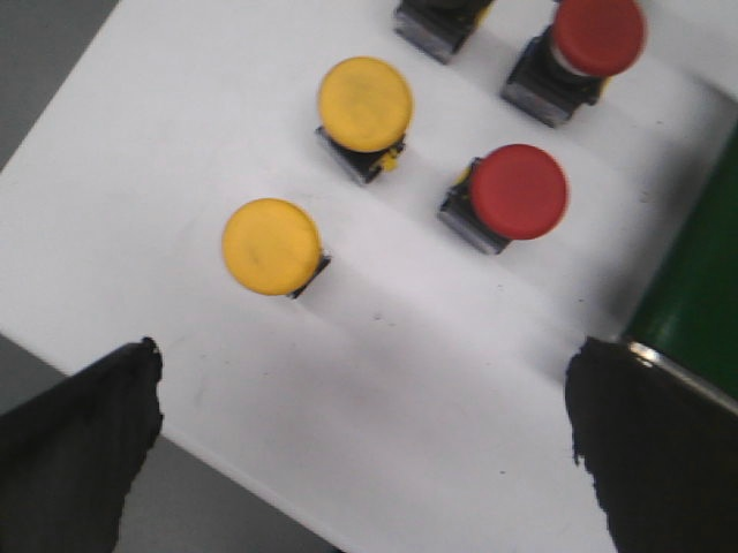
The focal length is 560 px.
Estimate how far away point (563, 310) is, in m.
0.291
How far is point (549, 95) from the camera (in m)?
0.269
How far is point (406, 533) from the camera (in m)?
0.279
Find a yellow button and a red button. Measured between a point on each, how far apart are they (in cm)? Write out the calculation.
Yellow button: at (364, 97), depth: about 22.1 cm
Red button: at (519, 195), depth: about 22.0 cm
Gap in the image plane: about 7.1 cm
Depth gap = 22.1 - 22.0 = 0.1 cm
Straight-line distance = sqrt(gap in the image plane^2 + depth gap^2) = sqrt(7.1^2 + 0.1^2) = 7.1 cm
